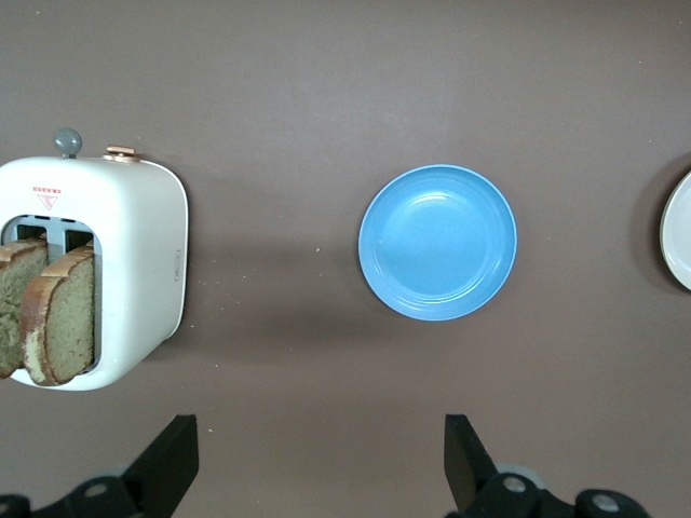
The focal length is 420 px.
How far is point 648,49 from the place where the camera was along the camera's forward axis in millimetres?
506

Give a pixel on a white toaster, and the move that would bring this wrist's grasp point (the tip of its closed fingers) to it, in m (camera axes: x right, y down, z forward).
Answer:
(131, 260), offset (-0.194, -0.065, 0.225)

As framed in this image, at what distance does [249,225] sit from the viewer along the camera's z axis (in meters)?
0.535

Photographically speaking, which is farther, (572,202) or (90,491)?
(572,202)

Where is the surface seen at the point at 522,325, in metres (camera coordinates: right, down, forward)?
(0.238, 0.085, 0.574)

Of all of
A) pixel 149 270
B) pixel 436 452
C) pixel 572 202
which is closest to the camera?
pixel 149 270

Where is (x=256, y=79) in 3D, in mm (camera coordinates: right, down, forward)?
(-111, -222, 500)

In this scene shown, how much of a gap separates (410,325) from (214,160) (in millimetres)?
333

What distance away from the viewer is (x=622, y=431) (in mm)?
612

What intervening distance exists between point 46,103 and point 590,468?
35.12 inches

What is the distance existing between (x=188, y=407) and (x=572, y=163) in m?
0.612

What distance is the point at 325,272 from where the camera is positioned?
551 mm

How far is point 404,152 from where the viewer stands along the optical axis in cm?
52.3

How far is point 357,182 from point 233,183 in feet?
0.511

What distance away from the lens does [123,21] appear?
483mm

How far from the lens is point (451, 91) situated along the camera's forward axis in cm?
50.9

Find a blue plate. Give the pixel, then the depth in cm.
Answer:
[437, 243], 54.0 cm

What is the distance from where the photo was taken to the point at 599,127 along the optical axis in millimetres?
523

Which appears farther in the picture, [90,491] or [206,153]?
[206,153]
